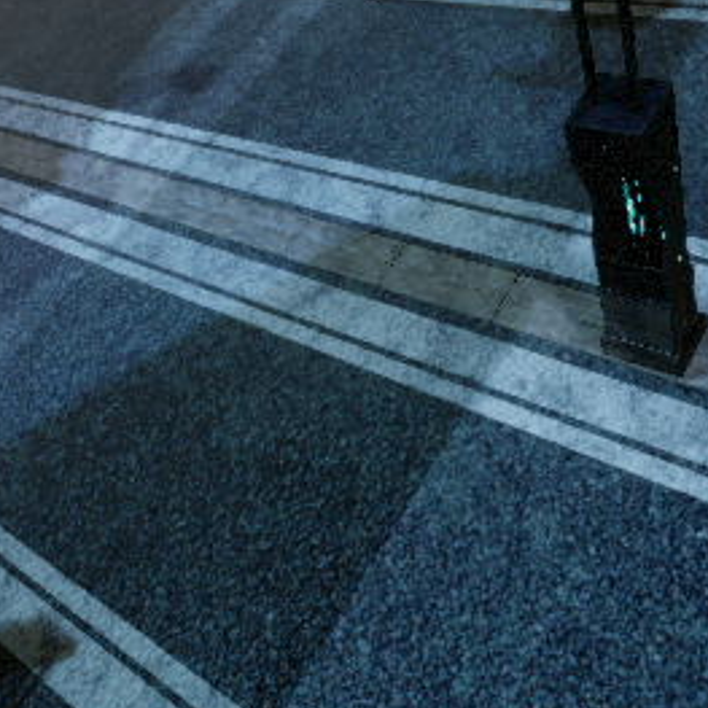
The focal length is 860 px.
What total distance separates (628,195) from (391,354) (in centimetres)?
270

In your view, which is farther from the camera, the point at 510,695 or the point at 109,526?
the point at 109,526

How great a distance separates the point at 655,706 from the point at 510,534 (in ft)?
4.81

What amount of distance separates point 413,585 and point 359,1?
26.4 feet

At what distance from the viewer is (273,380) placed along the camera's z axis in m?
7.99

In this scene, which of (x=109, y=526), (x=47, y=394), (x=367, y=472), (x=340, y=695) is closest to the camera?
(x=340, y=695)

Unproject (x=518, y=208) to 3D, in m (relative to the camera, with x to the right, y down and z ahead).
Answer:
(1.58, -1.41, 8.15)

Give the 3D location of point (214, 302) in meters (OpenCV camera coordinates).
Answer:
(-1.43, -0.55, 8.86)

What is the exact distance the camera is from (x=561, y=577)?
19.9 feet

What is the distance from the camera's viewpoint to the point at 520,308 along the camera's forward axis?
24.5 ft

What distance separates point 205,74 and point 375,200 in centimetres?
408

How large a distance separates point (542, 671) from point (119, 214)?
7.23 meters

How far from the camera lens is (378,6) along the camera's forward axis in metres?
11.0

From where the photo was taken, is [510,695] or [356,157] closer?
[510,695]

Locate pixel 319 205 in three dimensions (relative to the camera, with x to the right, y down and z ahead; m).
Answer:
(-0.37, -1.62, 9.21)

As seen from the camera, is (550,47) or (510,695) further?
(550,47)

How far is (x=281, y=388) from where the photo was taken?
311 inches

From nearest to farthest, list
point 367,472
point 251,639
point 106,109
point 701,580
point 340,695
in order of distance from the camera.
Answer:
1. point 701,580
2. point 340,695
3. point 251,639
4. point 367,472
5. point 106,109

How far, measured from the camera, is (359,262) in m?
8.45

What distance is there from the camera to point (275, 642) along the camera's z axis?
21.4ft

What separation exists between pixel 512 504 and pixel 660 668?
1.49 meters

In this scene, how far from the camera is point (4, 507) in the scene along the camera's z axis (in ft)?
27.1

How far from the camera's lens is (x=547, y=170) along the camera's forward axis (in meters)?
8.30
